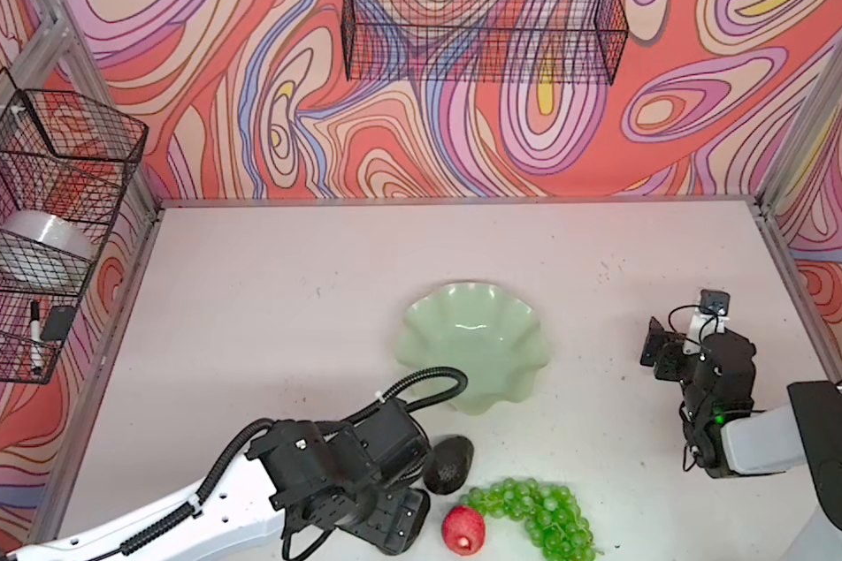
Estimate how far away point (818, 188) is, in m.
1.142
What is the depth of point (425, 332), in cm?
101.9
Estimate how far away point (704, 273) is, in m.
1.142
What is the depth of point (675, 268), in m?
1.144
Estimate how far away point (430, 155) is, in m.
1.208
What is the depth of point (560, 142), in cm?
119.1
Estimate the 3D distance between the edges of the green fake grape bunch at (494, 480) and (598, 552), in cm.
15.3
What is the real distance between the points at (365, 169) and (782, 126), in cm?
76.4
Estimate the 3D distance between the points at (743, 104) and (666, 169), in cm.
17.3
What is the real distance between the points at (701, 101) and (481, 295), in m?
0.525
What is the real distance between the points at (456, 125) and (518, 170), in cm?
15.9
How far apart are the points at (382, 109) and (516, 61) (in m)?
0.240
